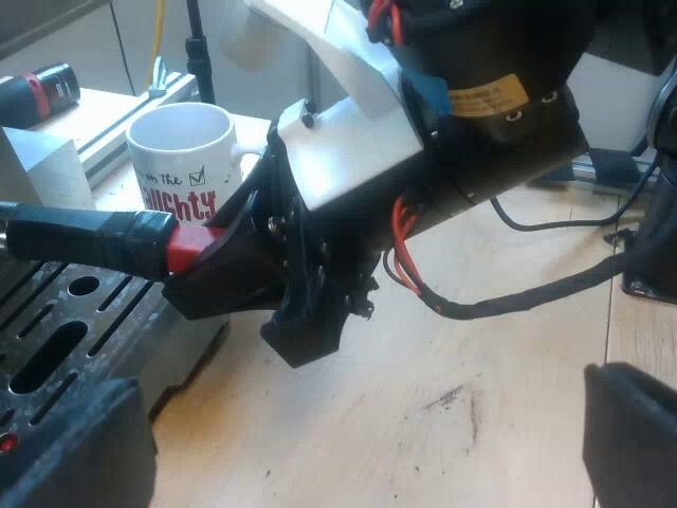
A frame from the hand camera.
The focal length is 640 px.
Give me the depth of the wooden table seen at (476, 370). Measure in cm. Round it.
I'd say 42 centimeters.
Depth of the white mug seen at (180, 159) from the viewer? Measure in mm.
465 millimeters.
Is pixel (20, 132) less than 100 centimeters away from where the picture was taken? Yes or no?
Yes.
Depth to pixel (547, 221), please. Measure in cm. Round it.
I'd say 55 centimeters.
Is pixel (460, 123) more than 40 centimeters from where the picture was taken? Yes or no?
No.
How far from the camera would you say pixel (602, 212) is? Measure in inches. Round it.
About 22 inches.
